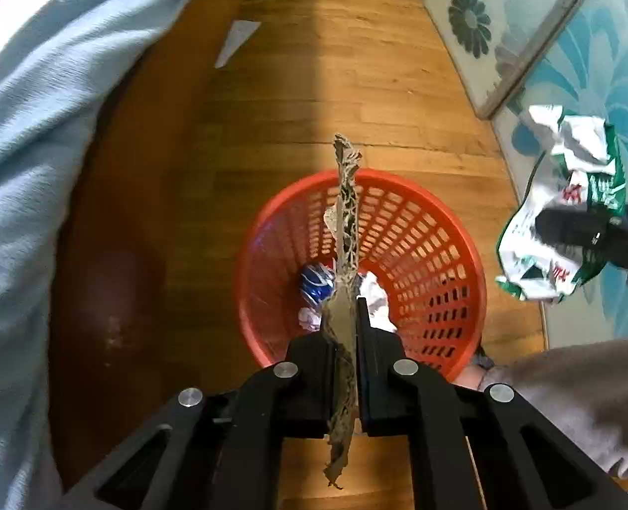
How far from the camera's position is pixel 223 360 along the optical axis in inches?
19.81

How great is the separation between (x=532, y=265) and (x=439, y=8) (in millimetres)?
1179

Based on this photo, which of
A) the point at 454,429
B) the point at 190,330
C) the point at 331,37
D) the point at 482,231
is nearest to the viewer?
the point at 454,429

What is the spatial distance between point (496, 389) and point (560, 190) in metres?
0.119

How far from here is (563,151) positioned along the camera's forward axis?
0.110 metres

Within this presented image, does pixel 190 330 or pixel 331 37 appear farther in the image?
pixel 331 37

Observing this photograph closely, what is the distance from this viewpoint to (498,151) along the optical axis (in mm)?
676

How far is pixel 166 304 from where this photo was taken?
1.723 ft

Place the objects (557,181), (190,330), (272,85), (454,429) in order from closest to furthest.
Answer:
(454,429), (557,181), (190,330), (272,85)

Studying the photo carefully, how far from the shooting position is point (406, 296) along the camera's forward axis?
485mm

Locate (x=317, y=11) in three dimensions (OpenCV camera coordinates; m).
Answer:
(-0.008, -0.833, 0.811)

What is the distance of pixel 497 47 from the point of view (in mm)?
550

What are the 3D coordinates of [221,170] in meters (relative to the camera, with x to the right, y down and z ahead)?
(-0.196, -0.175, 0.607)

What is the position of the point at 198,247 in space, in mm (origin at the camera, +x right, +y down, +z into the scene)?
(-221, -13, 558)

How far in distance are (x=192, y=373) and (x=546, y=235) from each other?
21.53 inches

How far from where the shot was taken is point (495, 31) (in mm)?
538

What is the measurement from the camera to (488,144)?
2.227 ft

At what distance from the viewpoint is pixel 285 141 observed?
634 mm

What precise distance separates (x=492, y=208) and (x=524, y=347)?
1.087 ft

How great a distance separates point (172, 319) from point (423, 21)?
1238mm

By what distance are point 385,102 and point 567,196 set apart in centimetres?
67.7

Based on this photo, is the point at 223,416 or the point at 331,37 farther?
the point at 331,37
